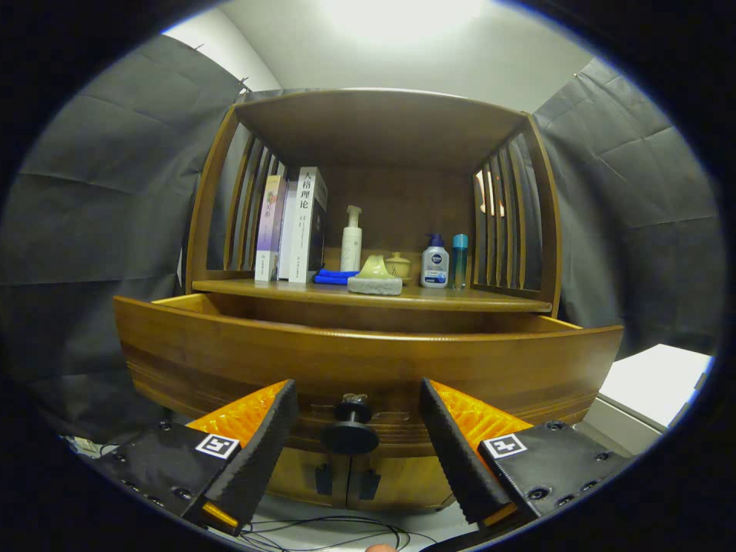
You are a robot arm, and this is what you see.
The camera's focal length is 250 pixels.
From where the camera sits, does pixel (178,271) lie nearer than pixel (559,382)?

no

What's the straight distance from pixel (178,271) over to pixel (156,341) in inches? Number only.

31.8

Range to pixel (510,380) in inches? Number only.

6.0

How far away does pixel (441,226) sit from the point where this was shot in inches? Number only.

25.4

